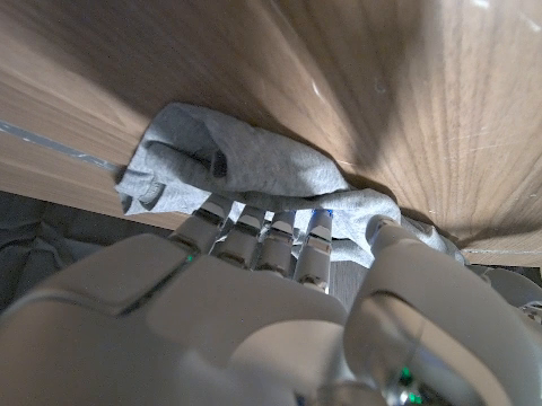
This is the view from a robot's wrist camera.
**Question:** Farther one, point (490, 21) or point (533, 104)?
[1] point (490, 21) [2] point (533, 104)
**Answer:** 2

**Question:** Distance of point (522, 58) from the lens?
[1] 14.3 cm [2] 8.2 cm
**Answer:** 2

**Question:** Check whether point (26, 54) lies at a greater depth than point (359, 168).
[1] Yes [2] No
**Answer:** 2

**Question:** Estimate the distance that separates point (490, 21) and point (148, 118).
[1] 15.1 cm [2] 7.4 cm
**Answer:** 1

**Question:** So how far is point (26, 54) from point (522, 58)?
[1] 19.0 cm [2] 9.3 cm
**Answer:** 1

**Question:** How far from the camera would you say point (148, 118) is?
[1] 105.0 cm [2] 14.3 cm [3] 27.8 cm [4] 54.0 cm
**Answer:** 2

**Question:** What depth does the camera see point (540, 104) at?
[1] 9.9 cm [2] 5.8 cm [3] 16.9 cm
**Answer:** 1

